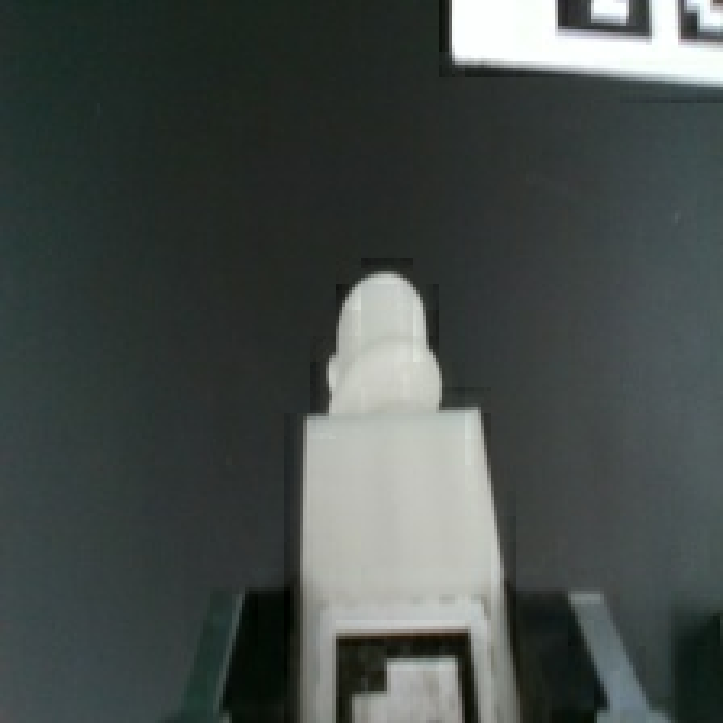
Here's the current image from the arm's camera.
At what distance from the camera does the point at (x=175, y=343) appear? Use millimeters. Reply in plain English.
Looks like 229 mm.
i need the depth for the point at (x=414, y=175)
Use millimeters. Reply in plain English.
Its depth is about 239 mm.
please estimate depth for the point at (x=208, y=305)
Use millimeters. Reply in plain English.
Around 231 mm.
